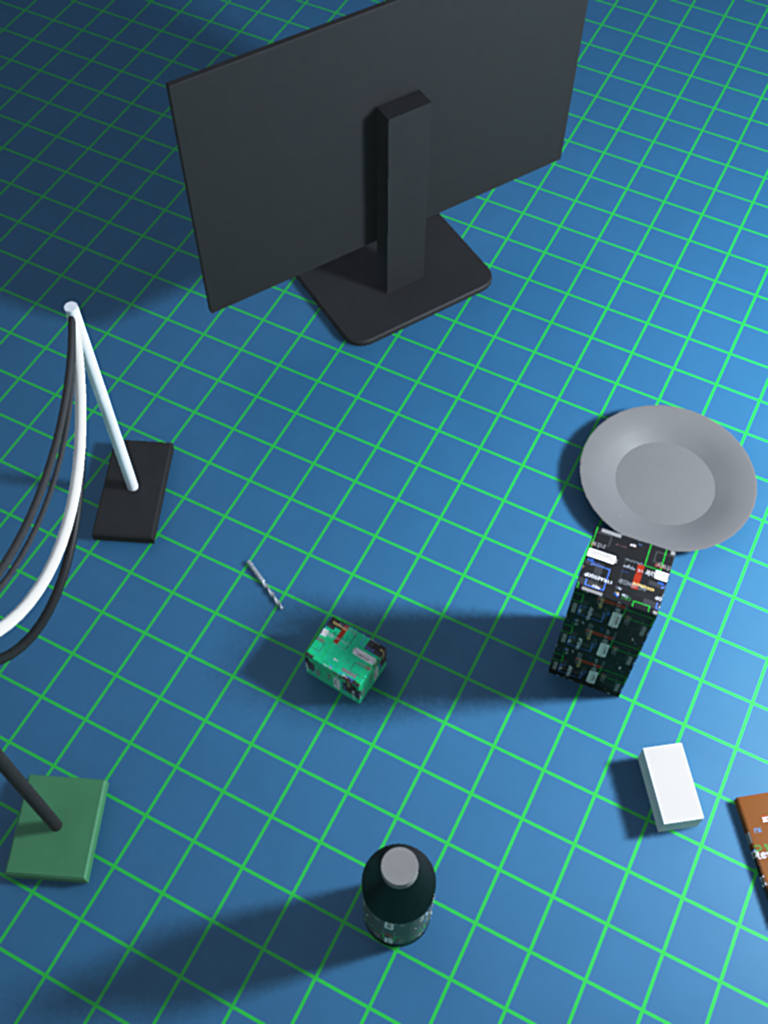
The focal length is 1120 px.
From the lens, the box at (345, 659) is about 44.2 in away.
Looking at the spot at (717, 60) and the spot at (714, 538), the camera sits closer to the spot at (714, 538).
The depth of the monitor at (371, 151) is 49.5 in.
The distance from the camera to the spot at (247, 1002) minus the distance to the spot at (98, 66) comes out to -26.8 in.
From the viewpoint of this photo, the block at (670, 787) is 42.3 in away.
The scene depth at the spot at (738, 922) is 40.7 in.
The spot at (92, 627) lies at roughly 46.9 in from the camera.
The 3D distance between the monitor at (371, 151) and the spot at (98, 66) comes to 25.5 in.
